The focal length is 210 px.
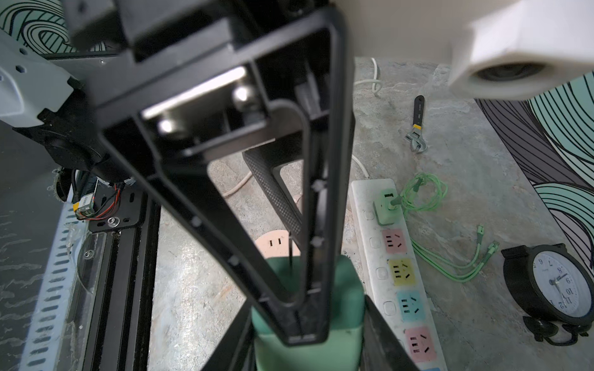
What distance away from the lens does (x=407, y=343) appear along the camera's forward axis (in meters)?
0.27

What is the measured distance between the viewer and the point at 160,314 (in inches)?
12.06

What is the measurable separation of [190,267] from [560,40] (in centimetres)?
39.1

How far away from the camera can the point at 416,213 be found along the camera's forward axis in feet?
1.25

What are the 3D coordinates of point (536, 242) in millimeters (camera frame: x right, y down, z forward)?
(434, 97, 365)

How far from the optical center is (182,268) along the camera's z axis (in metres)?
0.33

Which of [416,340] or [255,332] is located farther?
[416,340]

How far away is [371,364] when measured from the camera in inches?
2.77

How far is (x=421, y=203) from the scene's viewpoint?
388mm

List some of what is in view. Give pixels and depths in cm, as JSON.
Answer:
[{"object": "white multi-colour power strip", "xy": [370, 208], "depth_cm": 34.9}]

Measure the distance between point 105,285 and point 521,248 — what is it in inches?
24.86

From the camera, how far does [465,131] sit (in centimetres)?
46.7

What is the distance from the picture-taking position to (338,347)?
0.211 feet

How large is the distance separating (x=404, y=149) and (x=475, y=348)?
1.071ft

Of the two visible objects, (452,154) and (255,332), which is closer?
(255,332)

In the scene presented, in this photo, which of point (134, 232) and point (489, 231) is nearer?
point (134, 232)

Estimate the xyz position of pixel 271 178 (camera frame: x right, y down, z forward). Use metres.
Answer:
(-0.014, -0.004, 0.121)

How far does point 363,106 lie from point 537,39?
1.510 feet
